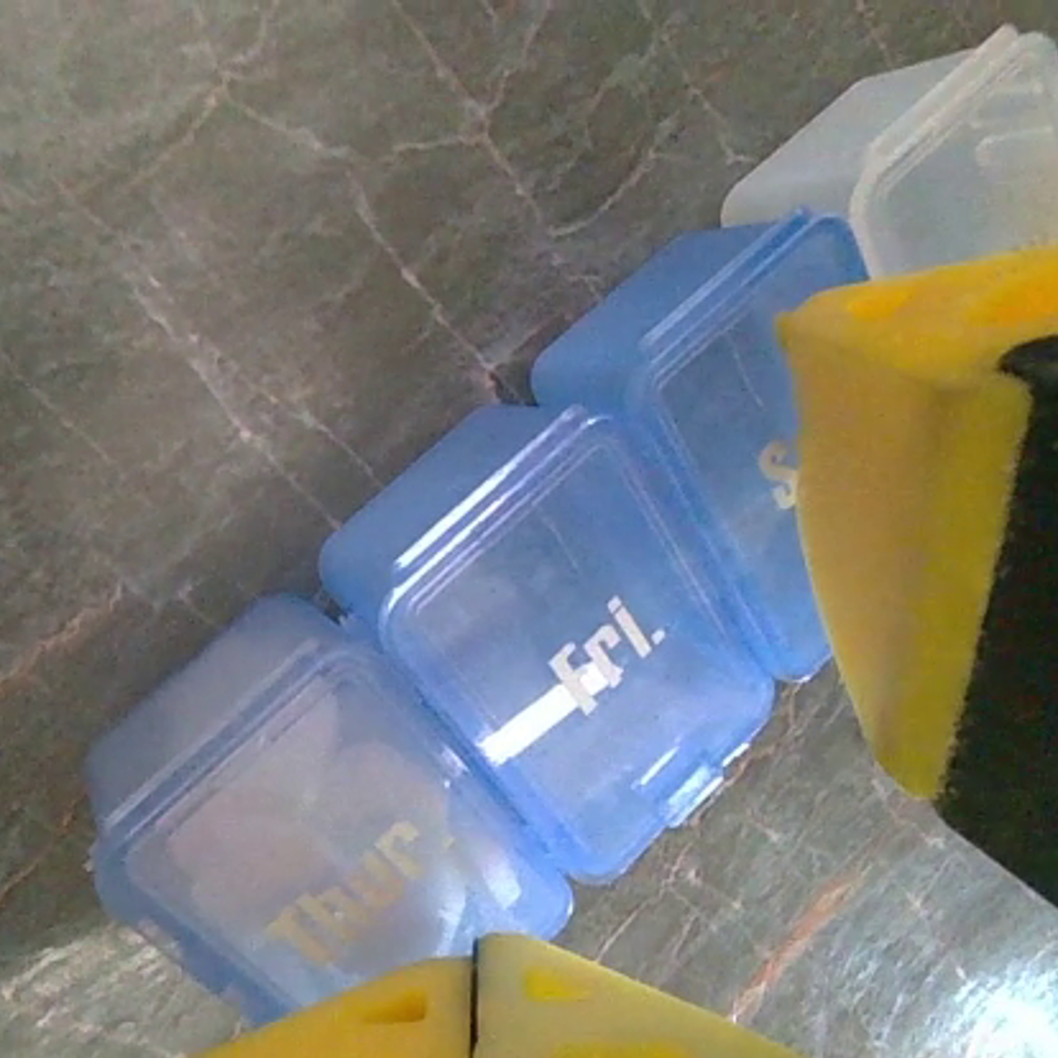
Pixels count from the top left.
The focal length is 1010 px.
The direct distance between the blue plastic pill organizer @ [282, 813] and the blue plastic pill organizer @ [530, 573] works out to 3 cm.
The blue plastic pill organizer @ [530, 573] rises 2 cm from the countertop.
